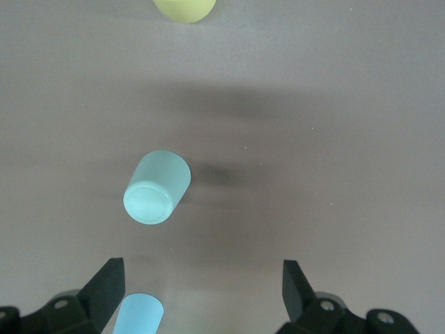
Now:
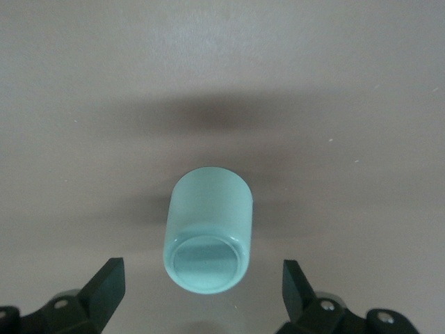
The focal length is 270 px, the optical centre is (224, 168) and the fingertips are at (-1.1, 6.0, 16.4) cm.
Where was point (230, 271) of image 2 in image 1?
[160, 212]
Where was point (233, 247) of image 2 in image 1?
[165, 200]
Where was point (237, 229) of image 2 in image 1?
[170, 191]
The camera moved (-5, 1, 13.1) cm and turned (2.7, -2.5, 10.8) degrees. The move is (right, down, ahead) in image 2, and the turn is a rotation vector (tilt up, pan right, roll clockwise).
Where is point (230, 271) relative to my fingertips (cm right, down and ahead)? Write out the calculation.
Match in image 1: (160, 212)
Lens distortion: small
Corrected for the turn = (160, 212) rotated by (-2.7, 2.5, -10.8) degrees = (182, 235)
Disparity in x = 182 - 230 = -48 px
Pixels from centre = 182 - 224 = -42 px
Depth = (focal length * move right - pixels from centre * move ahead) / disparity = (270 * (-5) - (-42) * 13.1) / (-48) = (-1350 - (-550.2)) / (-48) = -799.8 / (-48) = 16.7 cm
Right of the camera = (x - centre x) * depth / focal length = (230 - 224) * 16.7 / 270 = 0.4 cm
Down from the camera = (y - centre y) * depth / focal length = (271 - 168) * 16.7 / 270 = 6.4 cm
From the fingertips = (right, down, depth) - fingertips = (0.4, 6.4, 16.7) - (-1.1, 6.0, 16.4) = (1.5, 0.4, 0.3) cm
Between the fingers? yes
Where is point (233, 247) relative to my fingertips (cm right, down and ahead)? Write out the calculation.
Match in image 1: (165, 200)
Lens distortion: small
Corrected for the turn = (165, 200) rotated by (-2.7, 2.5, -10.8) degrees = (185, 222)
Disparity in x = 185 - 233 = -48 px
Pixels from centre = 185 - 224 = -39 px
Depth = (focal length * move right - pixels from centre * move ahead) / disparity = (270 * (-5) - (-39) * 13.1) / (-48) = (-1350 - (-510.9)) / (-48) = -839.1 / (-48) = 17.5 cm
Right of the camera = (x - centre x) * depth / focal length = (233 - 224) * 17.5 / 270 = 0.6 cm
Down from the camera = (y - centre y) * depth / focal length = (247 - 168) * 17.5 / 270 = 5.1 cm
From the fingertips = (right, down, depth) - fingertips = (0.6, 5.1, 17.5) - (-1.1, 6.0, 16.4) = (1.7, -0.9, 1.1) cm
Between the fingers? maybe
